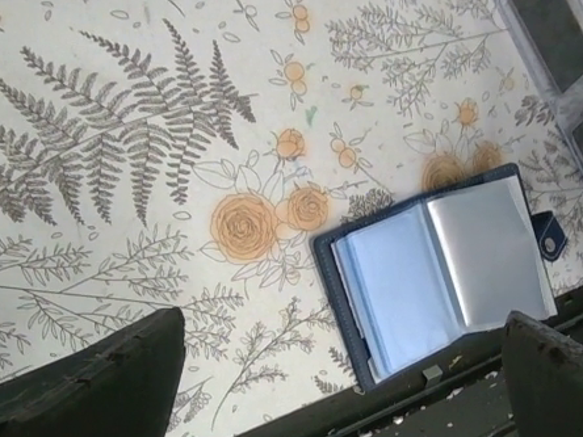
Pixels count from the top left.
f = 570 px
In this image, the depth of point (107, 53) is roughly 30.6 centimetres.
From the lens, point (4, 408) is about 8.3 centimetres away.
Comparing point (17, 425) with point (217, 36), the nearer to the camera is point (17, 425).
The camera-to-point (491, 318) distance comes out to 35.8 centimetres.
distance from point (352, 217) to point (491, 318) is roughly 11.4 centimetres
